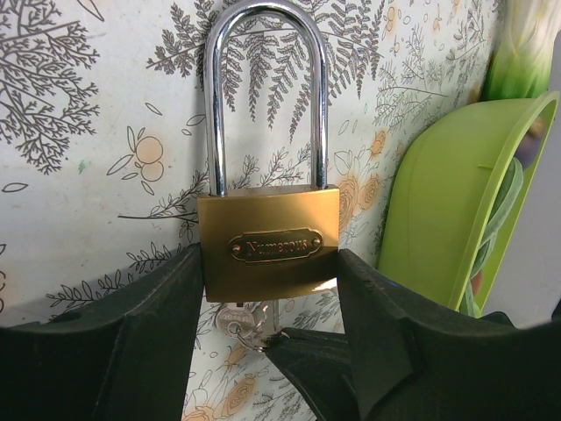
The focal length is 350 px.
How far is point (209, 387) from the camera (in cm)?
19.1
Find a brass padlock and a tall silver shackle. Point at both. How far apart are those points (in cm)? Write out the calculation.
Brass padlock: pixel (269, 239), depth ≈ 13.4 cm
Tall silver shackle: pixel (226, 22), depth ≈ 12.0 cm
Gap in the image plane ≈ 7.8 cm
Depth gap = 13.4 - 12.0 = 1.4 cm
Total distance = sqrt(gap in the image plane^2 + depth gap^2) = sqrt(7.8^2 + 1.4^2) = 7.9 cm
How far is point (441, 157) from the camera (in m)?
0.26
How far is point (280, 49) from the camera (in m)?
0.15
